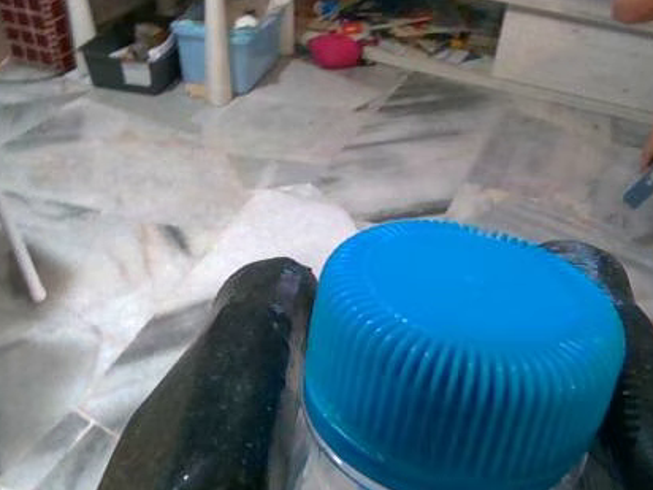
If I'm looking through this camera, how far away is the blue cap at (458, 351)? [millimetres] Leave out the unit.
56

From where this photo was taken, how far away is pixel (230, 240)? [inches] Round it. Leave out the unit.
51

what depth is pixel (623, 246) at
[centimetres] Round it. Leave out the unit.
134

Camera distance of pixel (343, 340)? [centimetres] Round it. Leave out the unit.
6

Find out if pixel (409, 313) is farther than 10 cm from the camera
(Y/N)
N.

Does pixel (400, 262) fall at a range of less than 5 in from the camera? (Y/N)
Y.

